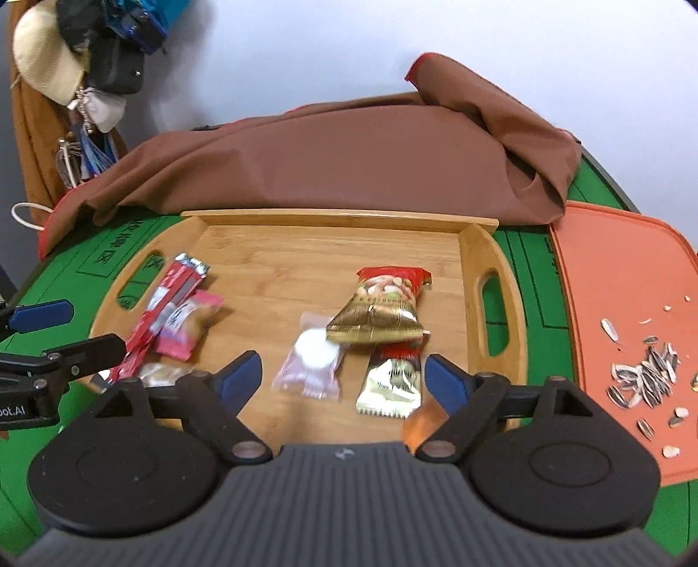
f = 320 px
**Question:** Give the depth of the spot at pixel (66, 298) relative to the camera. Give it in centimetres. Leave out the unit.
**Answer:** 32.8

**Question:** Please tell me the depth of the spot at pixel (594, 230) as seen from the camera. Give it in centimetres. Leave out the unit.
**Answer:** 31.6

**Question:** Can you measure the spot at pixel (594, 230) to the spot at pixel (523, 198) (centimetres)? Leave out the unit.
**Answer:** 10.9

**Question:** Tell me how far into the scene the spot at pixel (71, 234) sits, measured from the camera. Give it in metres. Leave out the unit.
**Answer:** 0.455

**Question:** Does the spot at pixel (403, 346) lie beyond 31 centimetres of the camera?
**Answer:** nope

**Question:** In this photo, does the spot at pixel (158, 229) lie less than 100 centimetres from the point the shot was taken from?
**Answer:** yep

